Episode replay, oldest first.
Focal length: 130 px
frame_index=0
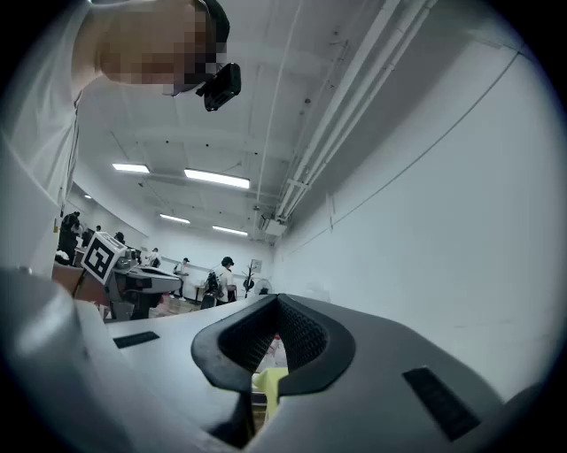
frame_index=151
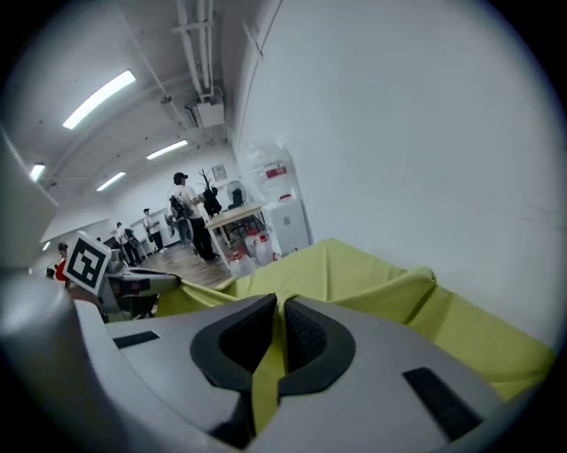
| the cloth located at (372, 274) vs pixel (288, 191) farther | pixel (288, 191) |
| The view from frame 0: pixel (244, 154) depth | 8 feet |
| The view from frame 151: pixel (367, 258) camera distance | 1 foot |
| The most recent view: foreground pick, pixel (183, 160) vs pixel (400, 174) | pixel (400, 174) |
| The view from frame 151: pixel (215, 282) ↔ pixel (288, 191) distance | 5 feet |
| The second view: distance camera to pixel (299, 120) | 2 feet |
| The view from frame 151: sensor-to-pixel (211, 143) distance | 13 feet |
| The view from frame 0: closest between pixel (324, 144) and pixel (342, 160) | pixel (324, 144) |
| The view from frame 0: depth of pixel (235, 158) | 8 feet |
